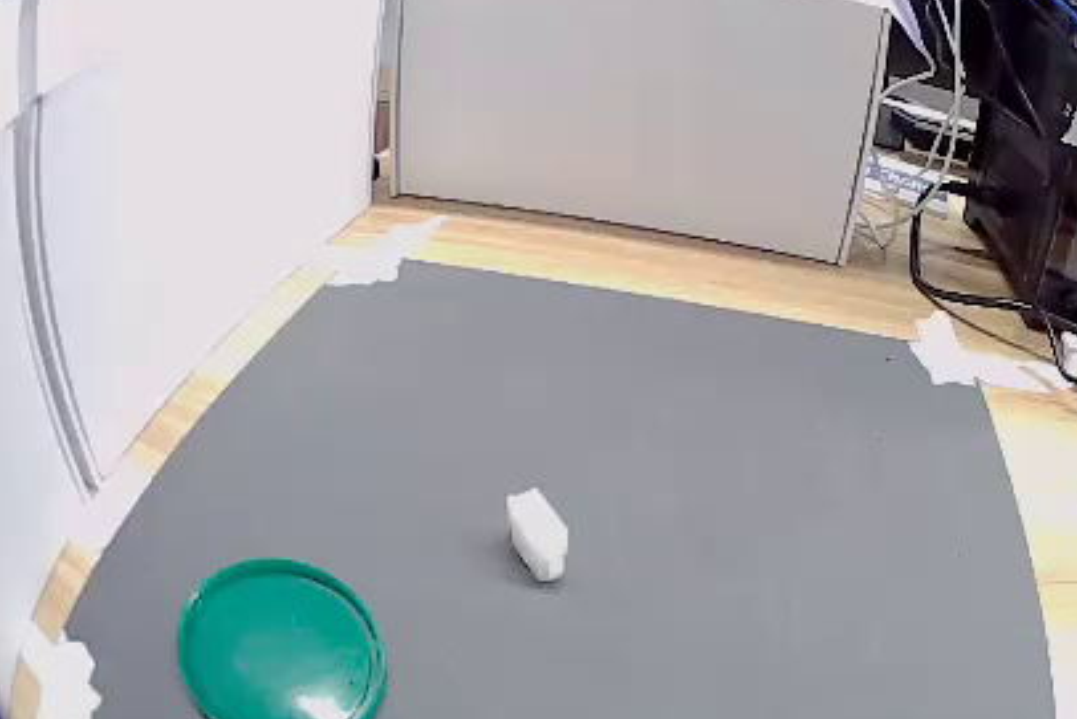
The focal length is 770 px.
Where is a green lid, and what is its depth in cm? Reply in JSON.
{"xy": [282, 659], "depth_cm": 20.1}
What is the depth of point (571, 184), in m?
0.522
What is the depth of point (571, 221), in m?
0.532
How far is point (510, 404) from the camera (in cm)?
34.5
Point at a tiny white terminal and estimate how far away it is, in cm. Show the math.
Position in the image: (539, 534)
Opposite edges: (510, 494), (563, 574)
Apparent size = √((563 − 510)² + (574 − 494)²) = 96 px
Actual size ≈ 3.4 cm
Distance = focal length × actual size ÷ apparent size = 770 × 3.4 ÷ 96 = 27.3 cm
